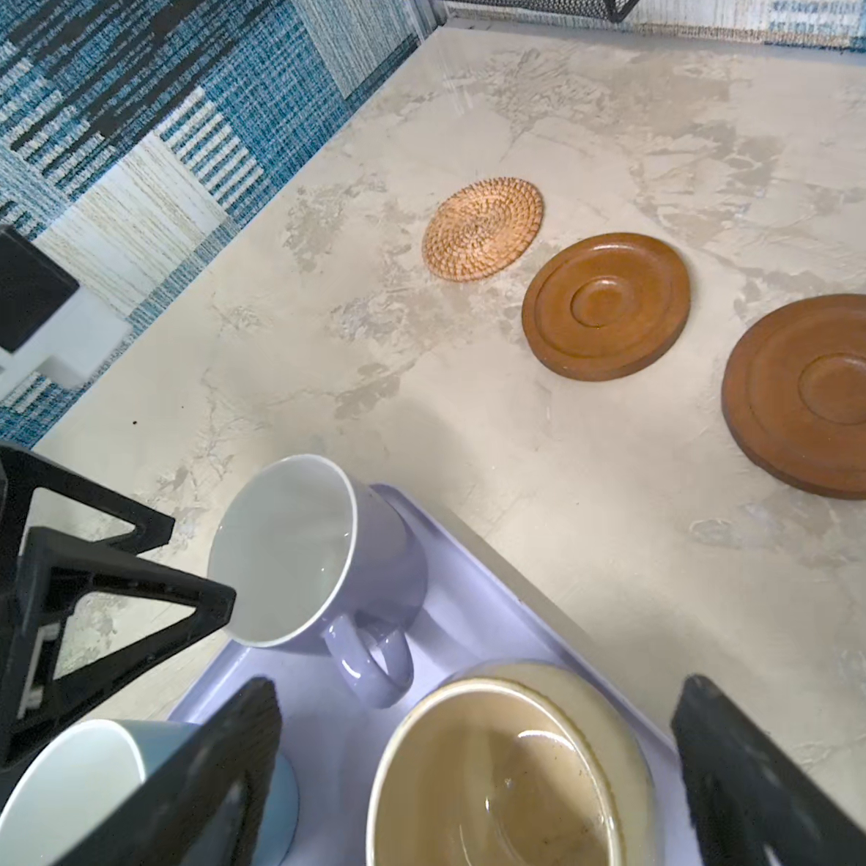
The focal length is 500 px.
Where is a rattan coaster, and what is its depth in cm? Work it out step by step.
Pixel: (482, 228)
Endpoints: (424, 262), (541, 195)
Apparent size = sqrt((541 - 424)^2 + (262 - 195)^2) = 135 px
Real size ≈ 10.9 cm
Depth = focal length * real size / apparent size = 500 * 10.9 / 135 = 40.4 cm
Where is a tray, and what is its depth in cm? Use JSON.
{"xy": [472, 626], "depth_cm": 27.5}
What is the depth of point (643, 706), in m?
0.233
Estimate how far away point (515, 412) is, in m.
0.329
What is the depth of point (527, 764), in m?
0.229
